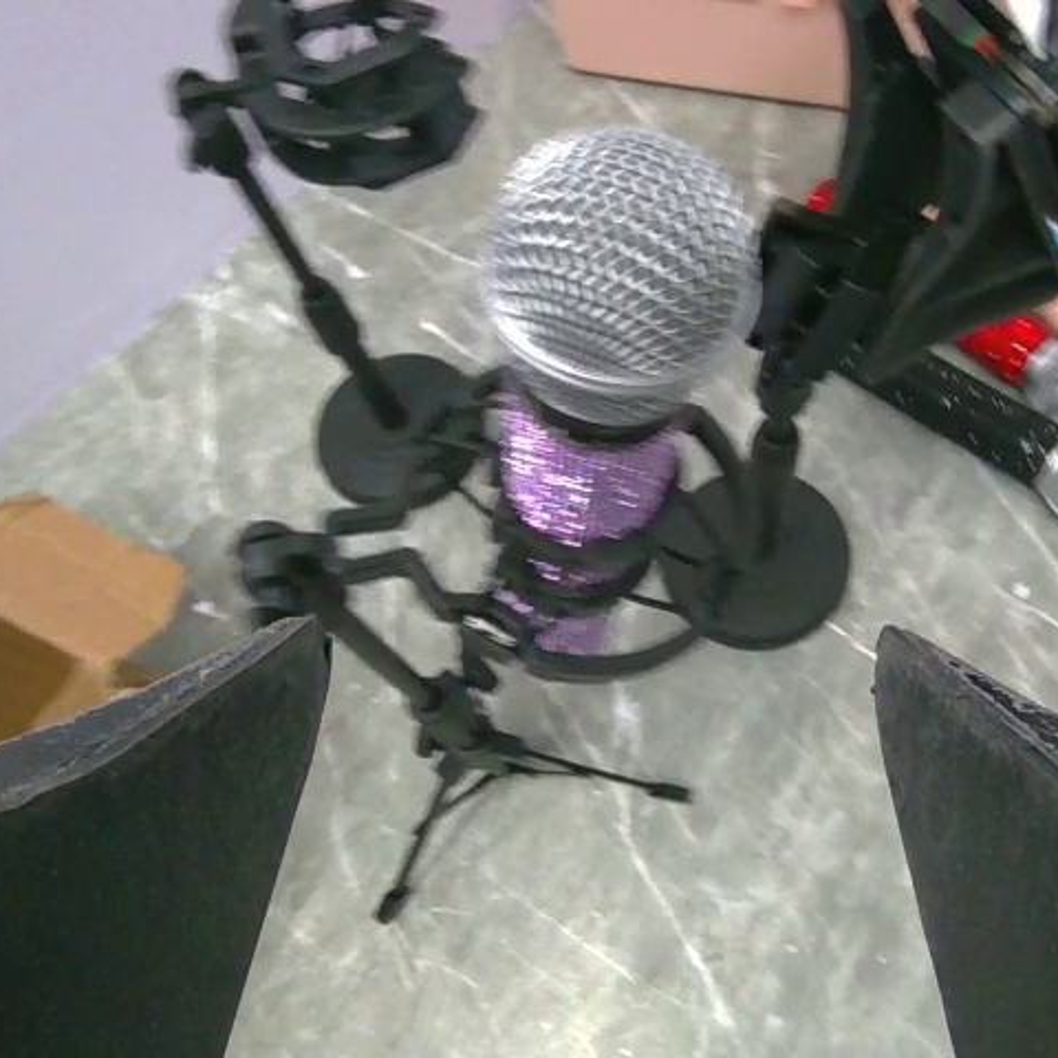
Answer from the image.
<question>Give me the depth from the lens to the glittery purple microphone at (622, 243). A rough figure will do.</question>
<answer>Its depth is about 0.16 m.</answer>
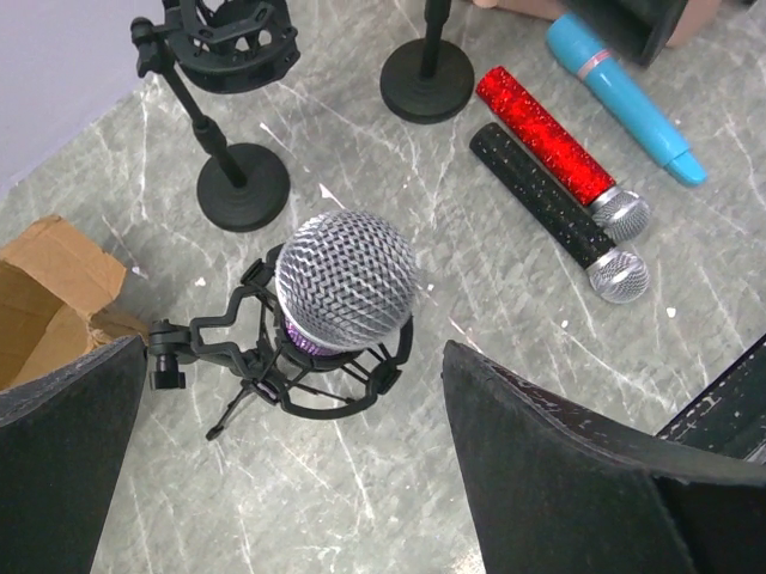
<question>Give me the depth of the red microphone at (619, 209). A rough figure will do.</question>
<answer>Its depth is about 0.51 m.</answer>
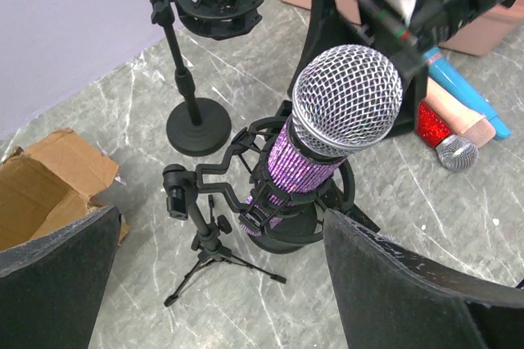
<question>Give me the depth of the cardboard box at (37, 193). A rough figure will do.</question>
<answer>Its depth is about 0.51 m.</answer>
